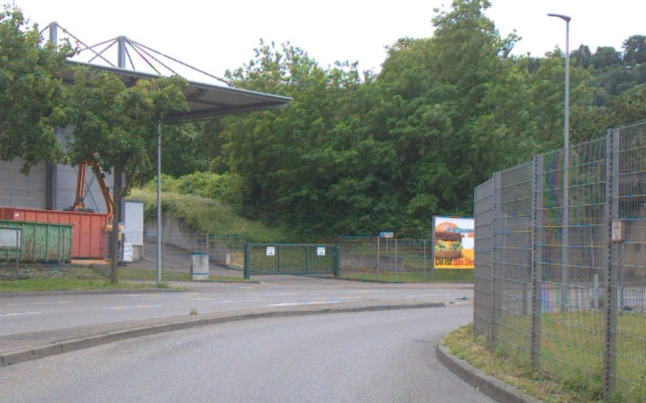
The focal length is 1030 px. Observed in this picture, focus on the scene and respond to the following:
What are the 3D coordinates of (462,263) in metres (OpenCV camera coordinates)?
(7.40, 3.20, 55.36)

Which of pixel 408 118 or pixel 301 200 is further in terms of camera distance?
pixel 301 200

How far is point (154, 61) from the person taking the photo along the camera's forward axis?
59.0 m

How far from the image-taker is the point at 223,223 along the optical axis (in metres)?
68.6

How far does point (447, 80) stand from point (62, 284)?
1388 inches

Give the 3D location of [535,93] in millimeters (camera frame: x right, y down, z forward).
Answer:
(12450, -5992, 61915)

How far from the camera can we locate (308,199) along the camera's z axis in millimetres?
67642

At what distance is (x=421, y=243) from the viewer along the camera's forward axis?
6185cm

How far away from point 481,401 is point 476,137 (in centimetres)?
5033

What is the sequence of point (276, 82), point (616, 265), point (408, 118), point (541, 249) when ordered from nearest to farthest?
point (616, 265), point (541, 249), point (408, 118), point (276, 82)

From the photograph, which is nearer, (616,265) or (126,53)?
(616,265)

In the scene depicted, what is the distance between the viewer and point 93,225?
54665mm

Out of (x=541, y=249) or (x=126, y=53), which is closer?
(x=541, y=249)

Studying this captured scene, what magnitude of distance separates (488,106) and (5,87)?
37278 mm

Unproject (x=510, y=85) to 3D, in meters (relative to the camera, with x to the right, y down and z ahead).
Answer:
(10.79, -6.36, 60.68)

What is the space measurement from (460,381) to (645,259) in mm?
4348

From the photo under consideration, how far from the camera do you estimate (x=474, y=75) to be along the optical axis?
64.3 metres

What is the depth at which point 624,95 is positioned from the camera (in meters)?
72.5

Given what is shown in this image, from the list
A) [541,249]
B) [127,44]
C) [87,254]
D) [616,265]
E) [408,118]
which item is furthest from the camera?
[408,118]

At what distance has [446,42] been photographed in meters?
66.7

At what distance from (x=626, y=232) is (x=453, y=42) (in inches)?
2305

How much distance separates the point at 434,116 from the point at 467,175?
411 cm

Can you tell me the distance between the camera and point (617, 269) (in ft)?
32.5
